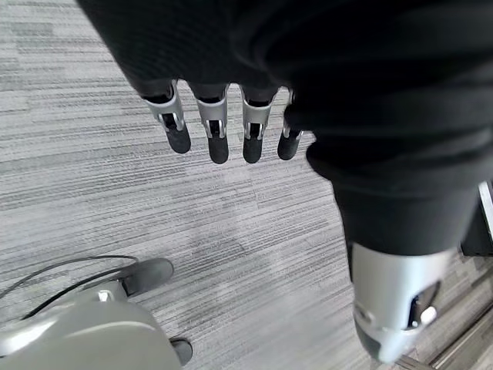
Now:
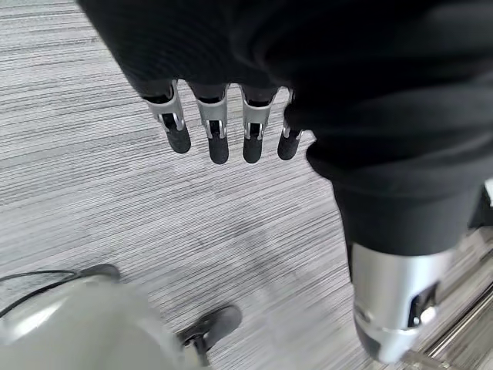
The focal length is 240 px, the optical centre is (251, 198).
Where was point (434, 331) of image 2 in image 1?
[429, 344]
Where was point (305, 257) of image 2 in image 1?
[331, 270]
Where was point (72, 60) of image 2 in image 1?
hidden
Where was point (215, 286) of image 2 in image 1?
[254, 289]
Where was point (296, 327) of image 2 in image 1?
[319, 333]
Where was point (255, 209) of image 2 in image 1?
[293, 222]
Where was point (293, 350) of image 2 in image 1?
[314, 352]
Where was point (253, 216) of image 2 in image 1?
[291, 228]
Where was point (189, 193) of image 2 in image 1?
[238, 201]
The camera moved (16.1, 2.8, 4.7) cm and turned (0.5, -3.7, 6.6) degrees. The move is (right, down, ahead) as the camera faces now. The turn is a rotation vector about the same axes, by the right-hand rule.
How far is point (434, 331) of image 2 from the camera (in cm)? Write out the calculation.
Same point in image 1: (429, 344)
Lens distortion: small
Without the rotation = (429, 344) rotated by (-0.5, 3.7, -6.6) degrees = (472, 331)
Shift in x = 472 − 434 = 38 px
Pixels from centre = 472 − 251 = 221 px
Depth = (focal length × move right − pixels from centre × move ahead) / shift = (240 × 16.1 − 221 × 4.7) / 38 = (3864 − 1038.7) / 38 = 2825.3 / 38 = 74.4 cm
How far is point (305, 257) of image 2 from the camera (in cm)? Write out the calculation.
Same point in image 1: (331, 270)
Lens distortion: small
Without the rotation = (331, 270) rotated by (-0.5, 3.7, -6.6) degrees = (357, 263)
Shift in x = 357 − 305 = 52 px
Pixels from centre = 357 − 251 = 106 px
Depth = (focal length × move right − pixels from centre × move ahead) / shift = (240 × 16.1 − 106 × 4.7) / 52 = (3864 − 498.2) / 52 = 3365.8 / 52 = 64.7 cm
